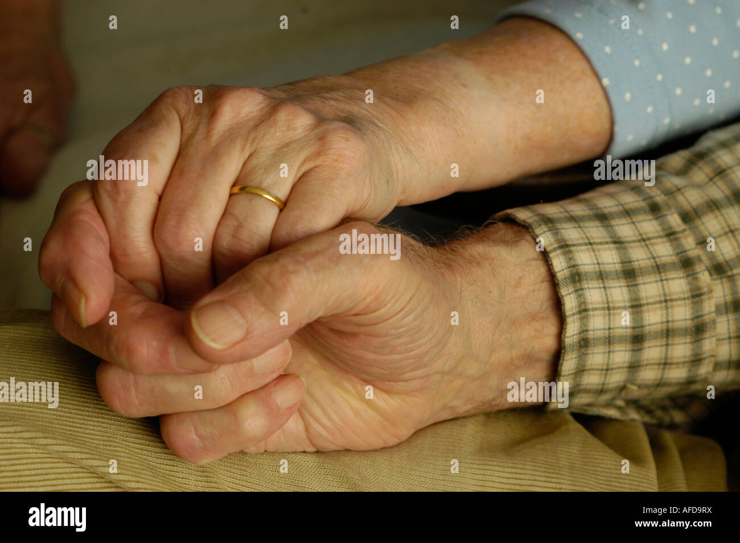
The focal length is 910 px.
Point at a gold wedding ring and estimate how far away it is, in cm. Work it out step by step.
Position in the image: (259, 193)
Opposite edges: (232, 186), (284, 202)
Size in the image = √((284 − 232)² + (202 − 186)²) = 54 px
True size ≈ 1.9 cm
Distance = focal length × true size / size in the image = 910 × 1.9 / 54 = 32.0 cm
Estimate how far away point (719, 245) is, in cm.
40.3
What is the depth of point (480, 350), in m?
0.376
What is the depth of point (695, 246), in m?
0.401
